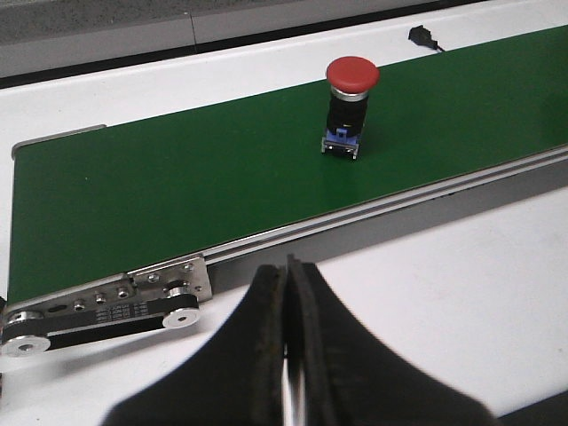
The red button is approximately 35 millimeters in width.
